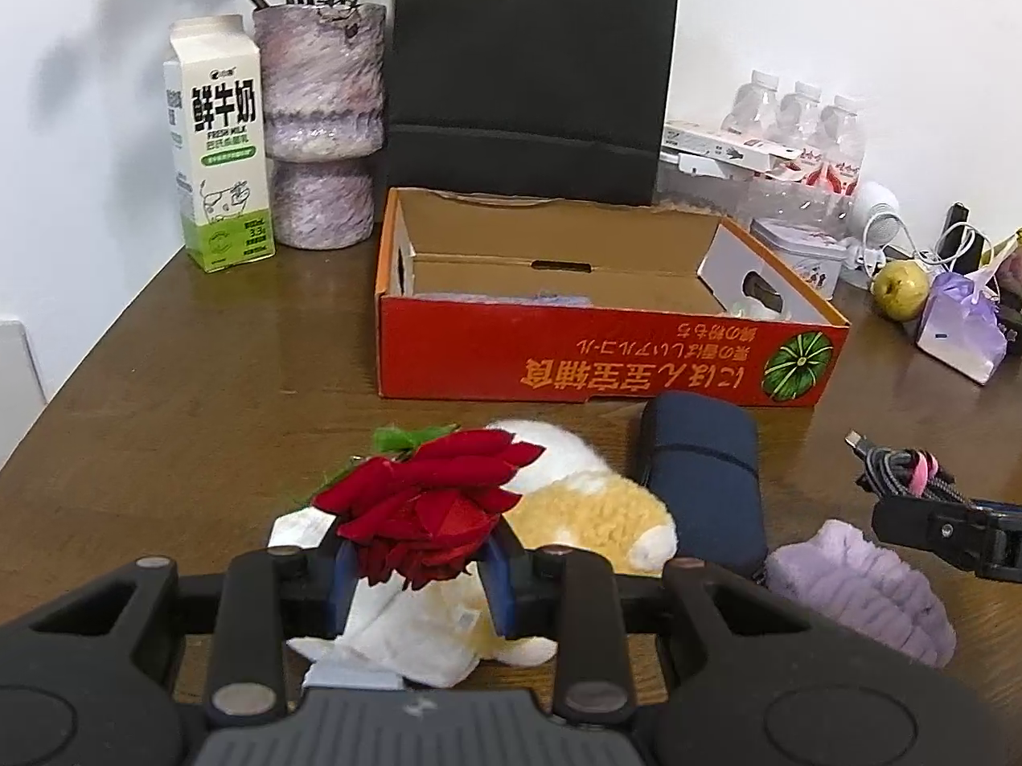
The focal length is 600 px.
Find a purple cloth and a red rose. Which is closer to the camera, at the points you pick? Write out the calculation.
Purple cloth: at (855, 582), depth ≈ 20.2 cm
Red rose: at (417, 516), depth ≈ 12.4 cm
Depths: 12.4 < 20.2
Answer: red rose
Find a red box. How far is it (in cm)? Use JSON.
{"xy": [650, 288], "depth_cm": 53.4}
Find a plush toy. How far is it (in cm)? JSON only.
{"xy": [431, 636], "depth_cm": 21.0}
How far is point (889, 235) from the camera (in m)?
0.57
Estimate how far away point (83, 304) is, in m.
0.74
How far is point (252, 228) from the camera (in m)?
0.53
